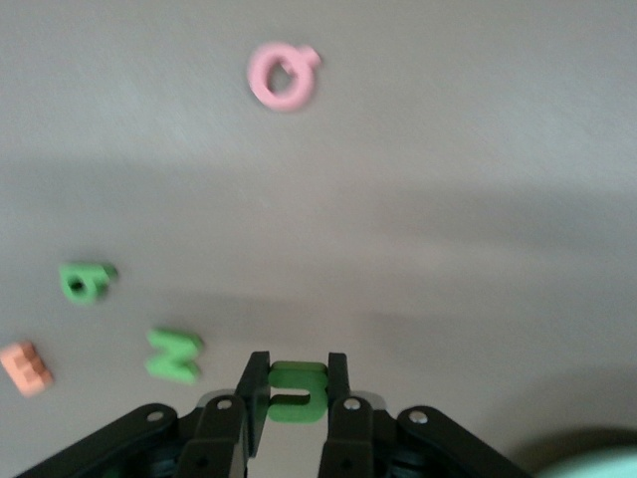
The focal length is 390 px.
**Estimate how far point (45,51) lies from the green letter near (315,391) in the physical scene. Measure in centimeters. Reply in plain English.**
roughly 24.2 cm

**Tell me which of the green letter near (315,391) and point (84,413) is more distant from the lens. Reply in plain English.**
Looks like point (84,413).

**the depth at point (612,385) in centimeters? Reply in plain English.**
Roughly 23.1 cm.

**What's the camera's distance to point (309,141) in centimeters? Reply in plain English.**
It's 21.8 cm away.

**I'd like to know which is nearer the camera: point (611,214) or point (23,357). Reply in plain English.**
Point (611,214), it seems.

**Where along the depth axis is point (45,51), counting from the camera in centimeters? Reply in plain English.**
I'd say 22.2 cm.

